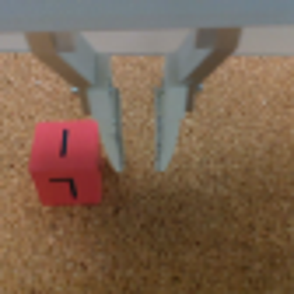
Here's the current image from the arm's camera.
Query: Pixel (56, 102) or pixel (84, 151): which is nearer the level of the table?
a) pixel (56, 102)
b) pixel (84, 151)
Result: a
